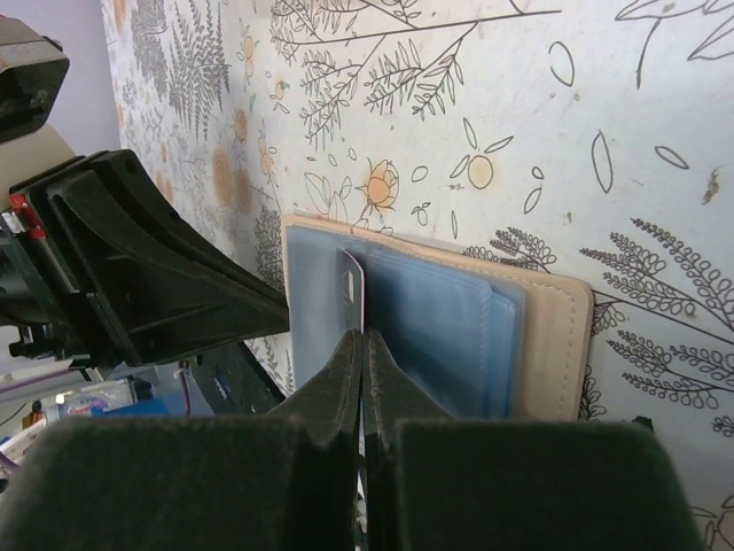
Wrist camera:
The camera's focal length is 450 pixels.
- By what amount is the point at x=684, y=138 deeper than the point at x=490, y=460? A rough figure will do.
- 5 centimeters
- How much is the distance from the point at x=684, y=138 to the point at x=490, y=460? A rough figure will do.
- 8 centimeters
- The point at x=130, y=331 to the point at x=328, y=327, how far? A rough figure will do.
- 10 centimeters
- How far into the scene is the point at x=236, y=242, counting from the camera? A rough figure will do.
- 31 centimeters
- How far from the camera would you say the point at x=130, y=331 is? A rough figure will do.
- 22 centimeters
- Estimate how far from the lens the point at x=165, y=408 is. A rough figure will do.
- 81 centimeters
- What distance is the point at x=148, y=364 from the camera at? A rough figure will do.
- 23 centimeters
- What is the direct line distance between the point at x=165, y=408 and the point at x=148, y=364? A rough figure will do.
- 66 centimeters
